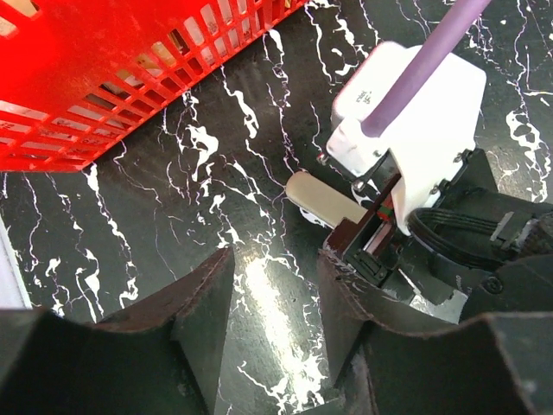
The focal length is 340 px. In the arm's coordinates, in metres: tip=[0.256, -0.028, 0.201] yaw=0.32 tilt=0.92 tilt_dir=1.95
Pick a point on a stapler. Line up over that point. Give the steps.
Stapler: pixel (321, 199)
Where the gripper would land: (288, 240)
Gap right in the image ≈ 0.031 m
Gap up in the image ≈ 0.038 m
Image right, in the arm's axes = (cos(yaw), sin(yaw)) = (cos(0.32), sin(0.32)) = (0.949, 0.315)
Image up, in the arm's axes = (-sin(yaw), cos(yaw)) = (-0.315, 0.949)
Move = gap right × image right + gap up × image up = 0.031 × (0.949, 0.315) + 0.038 × (-0.315, 0.949) = (0.017, 0.046) m
New position = tip + move = (0.256, -0.028) + (0.017, 0.046) = (0.273, 0.018) m
Length of the move = √(0.017² + 0.046²) = 0.049 m
Lined up to begin with (within 0.02 m)? 0.049 ≥ 0.02, so no
